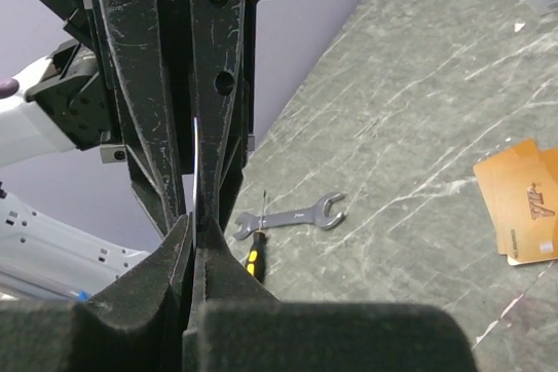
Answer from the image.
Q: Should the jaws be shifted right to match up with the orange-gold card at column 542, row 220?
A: yes
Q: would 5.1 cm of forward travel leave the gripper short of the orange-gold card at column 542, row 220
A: yes
